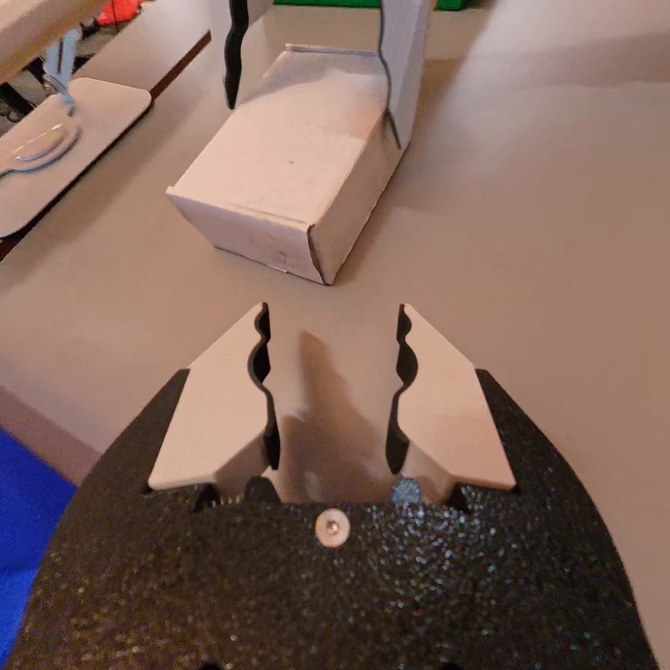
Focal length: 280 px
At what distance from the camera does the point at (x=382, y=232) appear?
Roughly 20.5 centimetres
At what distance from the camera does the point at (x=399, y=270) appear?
Roughly 19.0 centimetres
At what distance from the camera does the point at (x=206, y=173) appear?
Roughly 17.6 centimetres
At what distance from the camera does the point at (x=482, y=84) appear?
Roughly 24.5 centimetres
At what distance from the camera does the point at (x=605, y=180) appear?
Roughly 19.0 centimetres
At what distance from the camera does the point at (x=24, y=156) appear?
Roughly 29.8 centimetres
